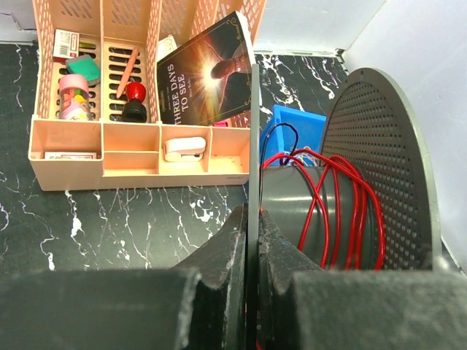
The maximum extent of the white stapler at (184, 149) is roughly 0.065 metres.
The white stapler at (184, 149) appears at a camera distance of 0.511 metres.
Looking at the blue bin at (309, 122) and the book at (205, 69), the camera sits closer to the book.
